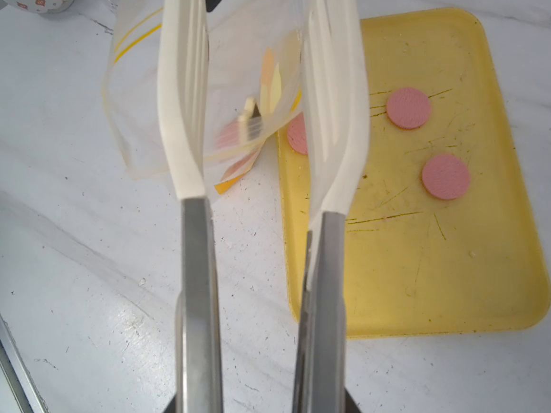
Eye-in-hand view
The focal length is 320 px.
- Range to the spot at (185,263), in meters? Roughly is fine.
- Approximately 0.07 meters.
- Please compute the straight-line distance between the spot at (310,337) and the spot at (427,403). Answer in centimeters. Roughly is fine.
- Around 26 centimeters, point to point.
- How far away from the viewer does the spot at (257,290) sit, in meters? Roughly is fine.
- About 0.30 meters from the camera.
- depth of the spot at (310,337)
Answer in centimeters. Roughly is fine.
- The camera is 7 centimeters from the spot at (310,337).
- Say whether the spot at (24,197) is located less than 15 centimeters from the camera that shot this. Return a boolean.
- False
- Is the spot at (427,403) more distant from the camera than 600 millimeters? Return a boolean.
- False
